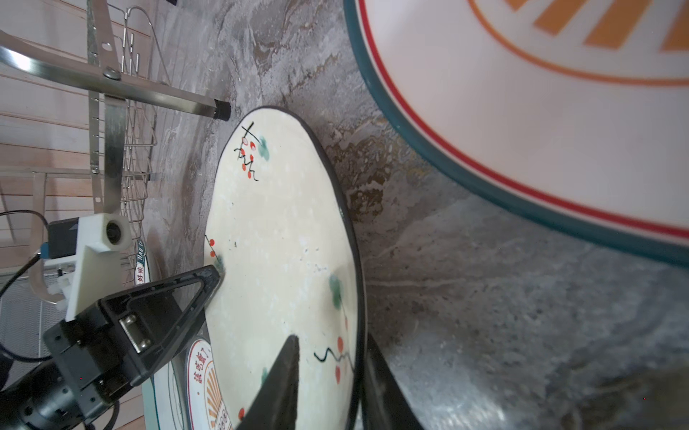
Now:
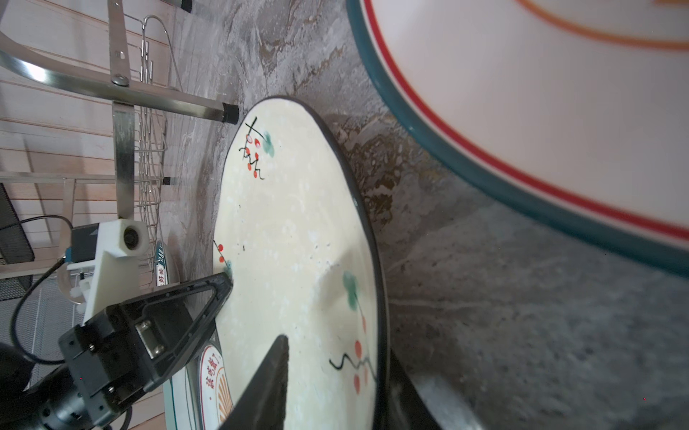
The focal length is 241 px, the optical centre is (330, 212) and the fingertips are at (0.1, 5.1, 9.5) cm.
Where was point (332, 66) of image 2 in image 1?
[327, 72]
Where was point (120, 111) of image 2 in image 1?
[112, 105]
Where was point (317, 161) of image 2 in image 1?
[309, 171]
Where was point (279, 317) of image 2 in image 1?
[268, 312]
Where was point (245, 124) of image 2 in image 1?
[241, 127]
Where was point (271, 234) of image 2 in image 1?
[263, 234]
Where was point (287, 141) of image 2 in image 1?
[282, 148]
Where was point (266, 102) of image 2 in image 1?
[263, 110]
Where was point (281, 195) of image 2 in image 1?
[274, 198]
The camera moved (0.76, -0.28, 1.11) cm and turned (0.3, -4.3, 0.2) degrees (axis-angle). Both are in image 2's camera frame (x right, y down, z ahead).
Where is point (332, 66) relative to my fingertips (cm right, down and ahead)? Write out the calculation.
Same point in image 1: (327, 72)
Lens distortion: small
With the camera's turn undone = (327, 72) rotated by (-0.3, 4.3, -0.2) degrees = (345, 73)
Parallax in x = 345 - 332 = 13 px
Pixels from centre = 345 - 330 = 15 px
Depth = (focal length × move right - pixels from centre × move ahead) / parallax = (241 × 0.76 - 15 × 1.11) / 13 = (183.16 - 16.65) / 13 = 166.51 / 13 = 12.8 cm
Right of the camera ≈ 0.1 cm
Down from the camera ≈ -7.2 cm
Offset = (right, down, depth) - fingertips = (0.1, -7.2, 12.8) - (0.1, 5.1, 9.5) = (0.0, -12.3, 3.3) cm
Is that point where the fingertips would close? no
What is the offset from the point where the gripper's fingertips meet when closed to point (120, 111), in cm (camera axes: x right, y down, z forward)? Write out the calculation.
Same point in image 1: (112, 105)
Lens distortion: small
With the camera's turn undone = (112, 105) rotated by (-0.3, 4.3, -0.2) degrees = (143, 114)
Parallax in x = 143 - 120 = 23 px
Pixels from centre = 143 - 330 = -187 px
Depth = (focal length × move right - pixels from centre × move ahead) / parallax = (241 × 0.76 - (-187) × 1.11) / 23 = (183.16 - (-207.57)) / 23 = 390.73 / 23 = 17.0 cm
Right of the camera ≈ -14.8 cm
Down from the camera ≈ -6.6 cm
Offset = (right, down, depth) - fingertips = (-14.8, -6.6, 17.0) - (0.1, 5.1, 9.5) = (-14.9, -11.7, 7.5) cm
Is that point where the fingertips would close? no
